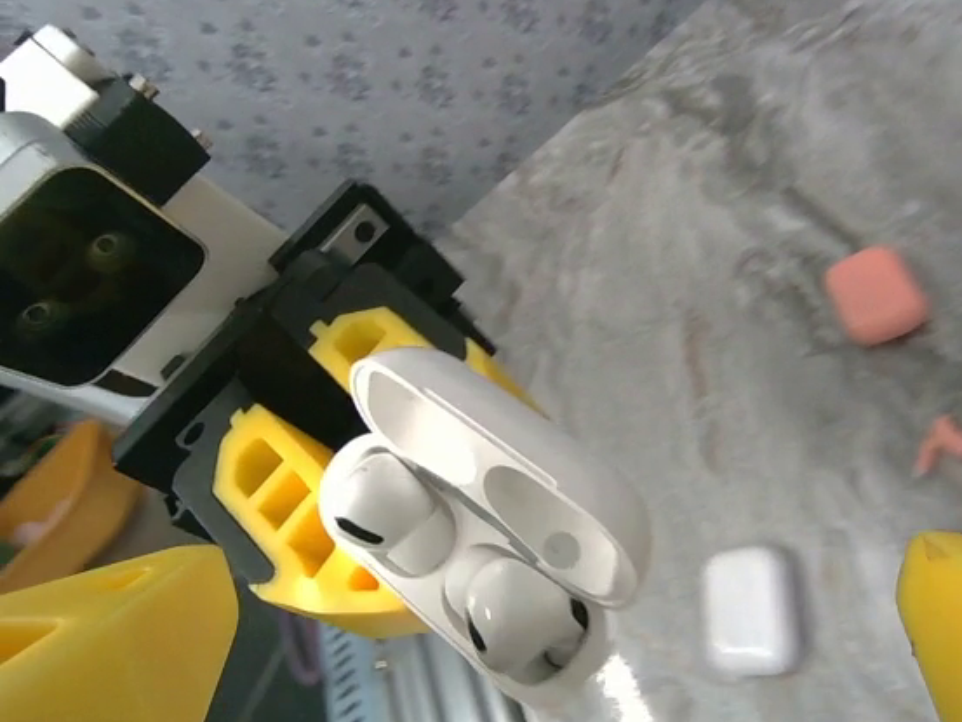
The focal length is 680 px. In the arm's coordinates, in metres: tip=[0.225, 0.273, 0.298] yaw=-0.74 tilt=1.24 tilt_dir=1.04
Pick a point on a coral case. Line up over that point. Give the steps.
Coral case: pixel (874, 293)
Spot straight below the gripper: (594, 589)
Gap right in the picture ≈ 0.059 m
Gap up in the picture ≈ 0.227 m
Picture right, in the arm's axes = (cos(yaw), sin(yaw)) = (cos(-0.74), sin(-0.74)) = (0.738, -0.674)
Picture up, in the arm's axes = (-sin(yaw), cos(yaw)) = (0.674, 0.738)
Move = gap right * picture right + gap up * picture up = 0.059 * (0.738, -0.674) + 0.227 * (0.674, 0.738) = (0.197, 0.128) m
New position = tip + move = (0.225, 0.273) + (0.197, 0.128) = (0.422, 0.401) m
Length of the move = sqrt(0.197^2 + 0.128^2) = 0.235 m
Already lined up (within 0.02 m)? 0.235 >= 0.02, so no
